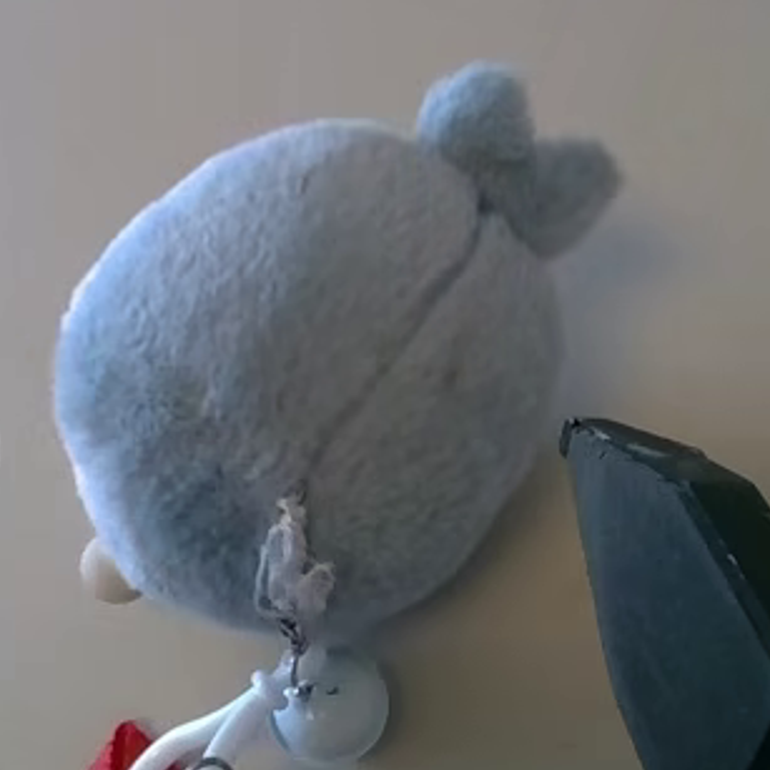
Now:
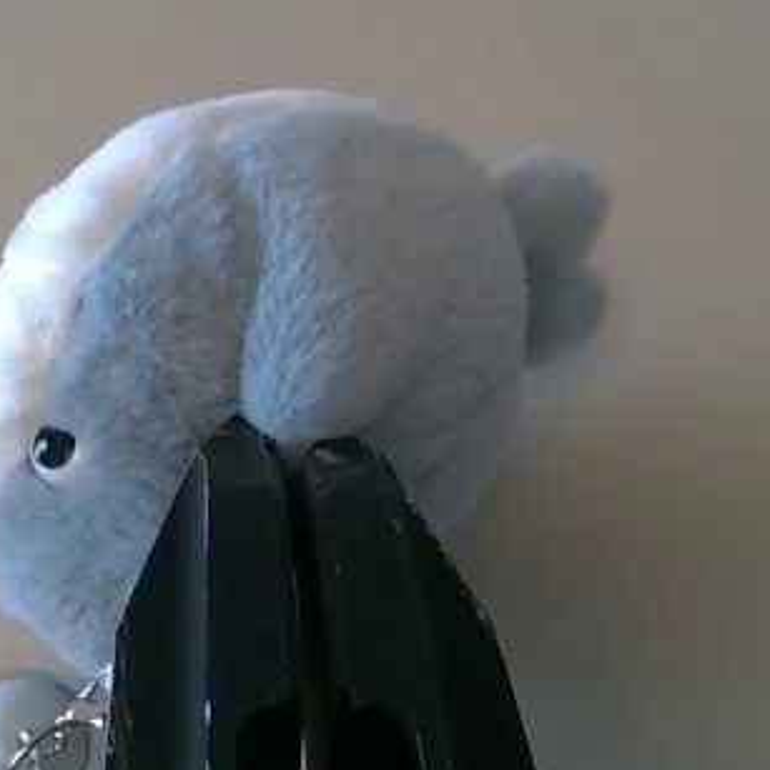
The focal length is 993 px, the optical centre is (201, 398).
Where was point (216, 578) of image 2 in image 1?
on the gripper
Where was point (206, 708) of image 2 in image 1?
on the gripper
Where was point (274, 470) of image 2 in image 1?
on the gripper
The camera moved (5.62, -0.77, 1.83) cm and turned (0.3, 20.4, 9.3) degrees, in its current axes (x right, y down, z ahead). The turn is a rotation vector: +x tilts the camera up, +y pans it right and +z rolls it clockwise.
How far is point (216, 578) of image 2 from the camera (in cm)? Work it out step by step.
Match in image 1: it moves with the camera, so can't triangulate
Depth ≈ 8.9 cm
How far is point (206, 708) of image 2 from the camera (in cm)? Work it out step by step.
Match in image 1: it moves with the camera, so can't triangulate
Depth ≈ 7.7 cm
